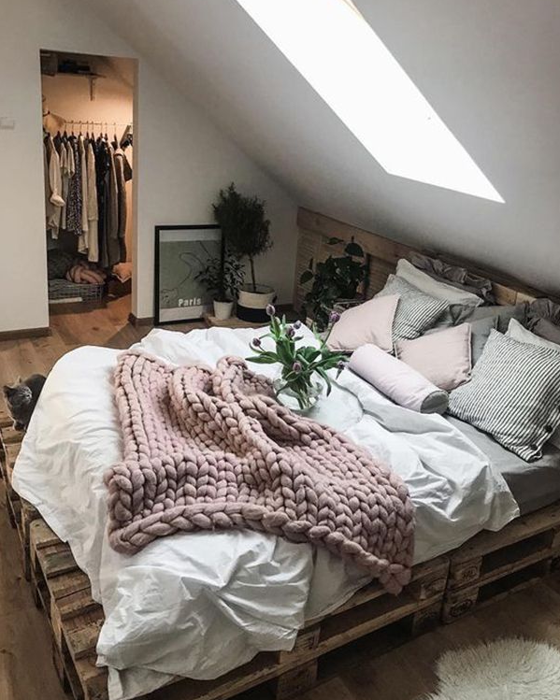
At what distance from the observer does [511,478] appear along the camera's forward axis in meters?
2.25

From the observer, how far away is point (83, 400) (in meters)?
2.27

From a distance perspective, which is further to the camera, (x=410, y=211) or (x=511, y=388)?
(x=410, y=211)

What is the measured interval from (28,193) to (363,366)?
2650 mm

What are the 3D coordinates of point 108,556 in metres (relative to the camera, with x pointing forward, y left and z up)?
(1.76, 0.47, -0.56)

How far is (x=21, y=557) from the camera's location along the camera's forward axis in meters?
2.41

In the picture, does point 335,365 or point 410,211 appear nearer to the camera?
point 335,365

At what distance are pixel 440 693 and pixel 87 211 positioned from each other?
410 centimetres

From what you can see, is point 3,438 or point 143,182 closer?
point 3,438

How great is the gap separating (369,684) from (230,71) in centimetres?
295

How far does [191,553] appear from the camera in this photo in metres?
1.68

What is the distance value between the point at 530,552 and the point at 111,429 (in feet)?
5.21

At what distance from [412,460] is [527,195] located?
112cm

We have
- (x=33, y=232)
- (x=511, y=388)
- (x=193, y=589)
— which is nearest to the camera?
(x=193, y=589)

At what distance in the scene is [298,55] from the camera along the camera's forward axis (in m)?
2.89

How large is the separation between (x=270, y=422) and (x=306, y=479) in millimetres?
313

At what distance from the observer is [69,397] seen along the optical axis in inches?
90.2

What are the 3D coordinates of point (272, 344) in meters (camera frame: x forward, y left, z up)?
(3.12, 0.04, 0.03)

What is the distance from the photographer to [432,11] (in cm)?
179

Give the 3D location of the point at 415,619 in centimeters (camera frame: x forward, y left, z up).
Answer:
(216, -45, -90)

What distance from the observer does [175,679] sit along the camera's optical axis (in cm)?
162

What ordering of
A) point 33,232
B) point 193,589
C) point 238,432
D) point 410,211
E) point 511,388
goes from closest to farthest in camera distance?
1. point 193,589
2. point 238,432
3. point 511,388
4. point 410,211
5. point 33,232

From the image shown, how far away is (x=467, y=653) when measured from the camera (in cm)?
212
